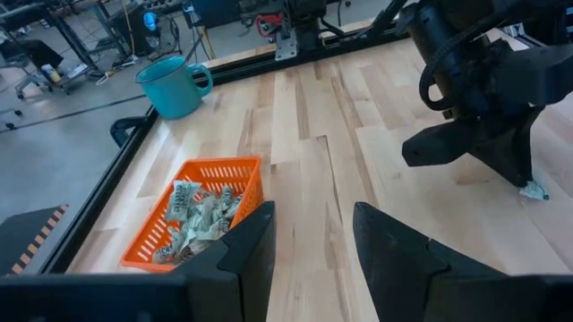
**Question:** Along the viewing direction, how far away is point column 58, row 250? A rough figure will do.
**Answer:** 0.4 m.

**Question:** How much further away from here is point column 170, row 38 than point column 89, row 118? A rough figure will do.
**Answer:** 0.6 m.

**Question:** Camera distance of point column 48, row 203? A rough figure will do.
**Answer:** 2.0 m.

